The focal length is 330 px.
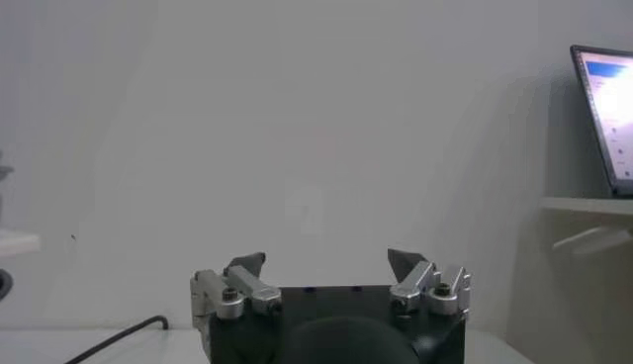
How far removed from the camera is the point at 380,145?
51.5cm

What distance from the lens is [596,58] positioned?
1.792ft

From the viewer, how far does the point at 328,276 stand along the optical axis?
0.51 meters

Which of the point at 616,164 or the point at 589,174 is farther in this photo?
the point at 589,174

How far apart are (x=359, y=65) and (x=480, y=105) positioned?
21.3 cm

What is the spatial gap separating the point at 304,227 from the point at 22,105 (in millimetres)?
421

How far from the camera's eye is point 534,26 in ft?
1.82

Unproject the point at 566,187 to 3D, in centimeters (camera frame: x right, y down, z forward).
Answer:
(42.9, 0.3, 56.7)

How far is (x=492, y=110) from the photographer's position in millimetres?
545

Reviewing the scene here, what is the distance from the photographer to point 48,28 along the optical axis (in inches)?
17.51

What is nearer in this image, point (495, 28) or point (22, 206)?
point (22, 206)

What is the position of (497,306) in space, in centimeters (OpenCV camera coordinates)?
(29.7, 20.2, 54.8)

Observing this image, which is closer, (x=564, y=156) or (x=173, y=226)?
(x=173, y=226)

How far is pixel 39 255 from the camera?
17.72 inches

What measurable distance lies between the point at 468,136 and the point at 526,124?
113 millimetres

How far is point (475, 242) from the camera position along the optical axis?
54.1 cm

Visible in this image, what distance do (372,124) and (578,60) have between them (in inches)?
14.28

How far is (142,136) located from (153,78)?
0.08m

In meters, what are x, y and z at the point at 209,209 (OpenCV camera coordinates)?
(-0.163, 0.034, 0.481)

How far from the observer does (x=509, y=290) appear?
550 mm

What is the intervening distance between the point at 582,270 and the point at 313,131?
1.734 feet
